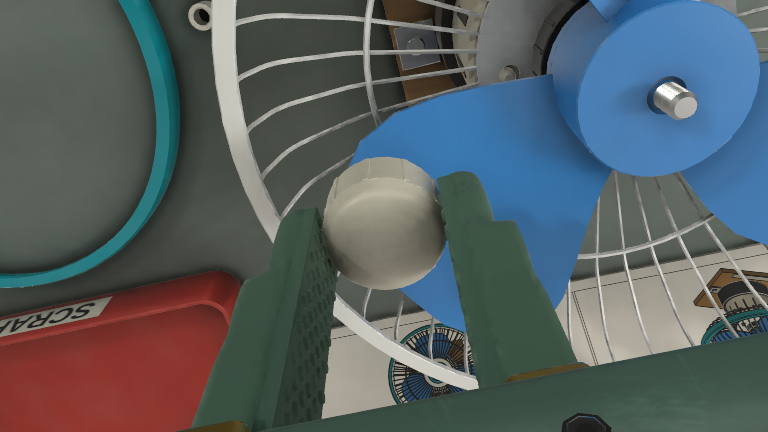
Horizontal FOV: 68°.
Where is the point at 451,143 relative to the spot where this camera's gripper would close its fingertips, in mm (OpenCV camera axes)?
(23, -27, 45)

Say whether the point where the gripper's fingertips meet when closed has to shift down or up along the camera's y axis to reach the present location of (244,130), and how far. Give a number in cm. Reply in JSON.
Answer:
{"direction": "up", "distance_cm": 2.9}

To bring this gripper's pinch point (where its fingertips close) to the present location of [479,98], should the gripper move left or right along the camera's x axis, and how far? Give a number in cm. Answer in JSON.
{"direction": "right", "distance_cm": 3.2}

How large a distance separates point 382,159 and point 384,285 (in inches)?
1.29

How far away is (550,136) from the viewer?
19.1cm

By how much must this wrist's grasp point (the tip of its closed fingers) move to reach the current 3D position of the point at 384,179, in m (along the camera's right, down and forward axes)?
(0.000, -0.011, -0.016)

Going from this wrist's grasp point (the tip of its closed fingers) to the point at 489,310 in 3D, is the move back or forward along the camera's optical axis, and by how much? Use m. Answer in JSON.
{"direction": "back", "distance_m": 0.058}

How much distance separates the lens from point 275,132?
34.9cm

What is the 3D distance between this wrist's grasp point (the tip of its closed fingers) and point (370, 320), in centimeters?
27.4

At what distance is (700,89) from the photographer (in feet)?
0.54

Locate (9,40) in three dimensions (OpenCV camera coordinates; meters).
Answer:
(-0.214, -0.100, 0.324)

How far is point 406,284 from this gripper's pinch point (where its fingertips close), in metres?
0.02

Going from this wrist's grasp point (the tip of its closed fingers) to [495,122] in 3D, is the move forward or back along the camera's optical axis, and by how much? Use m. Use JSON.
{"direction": "forward", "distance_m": 0.041}

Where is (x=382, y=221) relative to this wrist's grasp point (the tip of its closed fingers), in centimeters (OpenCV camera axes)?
(-0.1, -0.1, -1.7)

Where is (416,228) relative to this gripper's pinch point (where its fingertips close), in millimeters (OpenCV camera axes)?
(7, 1, -15)

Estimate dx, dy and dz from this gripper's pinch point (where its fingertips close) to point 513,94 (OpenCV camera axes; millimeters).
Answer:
(43, -43, 38)

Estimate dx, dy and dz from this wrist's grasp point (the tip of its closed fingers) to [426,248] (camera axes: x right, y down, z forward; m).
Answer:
(0.010, 0.006, -0.012)

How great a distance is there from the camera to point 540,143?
0.632 feet

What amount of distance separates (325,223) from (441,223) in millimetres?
29
